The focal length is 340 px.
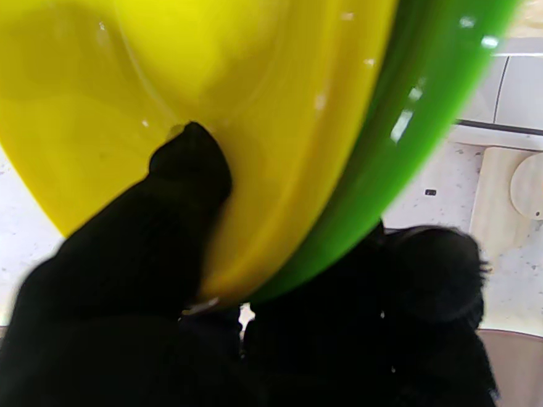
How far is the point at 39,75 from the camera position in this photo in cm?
12.3

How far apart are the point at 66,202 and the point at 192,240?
0.241 feet

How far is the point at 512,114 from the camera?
0.486m

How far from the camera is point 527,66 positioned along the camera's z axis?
47.4 cm

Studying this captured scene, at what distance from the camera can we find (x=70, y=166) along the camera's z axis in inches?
4.95

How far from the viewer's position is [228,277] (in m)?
0.071

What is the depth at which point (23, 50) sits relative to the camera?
119 millimetres

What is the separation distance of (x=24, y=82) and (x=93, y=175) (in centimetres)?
3.7

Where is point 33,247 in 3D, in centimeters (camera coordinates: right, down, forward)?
(-28.9, 5.4, 43.3)

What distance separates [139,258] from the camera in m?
0.065

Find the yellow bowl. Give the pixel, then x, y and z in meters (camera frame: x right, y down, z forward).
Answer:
(169,54), at (-0.036, -0.052, 0.123)

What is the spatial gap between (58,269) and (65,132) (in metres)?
0.082

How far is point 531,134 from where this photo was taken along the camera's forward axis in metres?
0.496

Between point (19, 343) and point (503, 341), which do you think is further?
point (503, 341)

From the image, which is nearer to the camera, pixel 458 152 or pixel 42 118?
pixel 42 118

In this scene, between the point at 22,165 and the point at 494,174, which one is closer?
the point at 22,165

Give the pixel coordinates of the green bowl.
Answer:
[434,73]

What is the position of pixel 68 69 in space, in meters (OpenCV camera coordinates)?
(-0.071, -0.047, 0.126)

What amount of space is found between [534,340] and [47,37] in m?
0.705
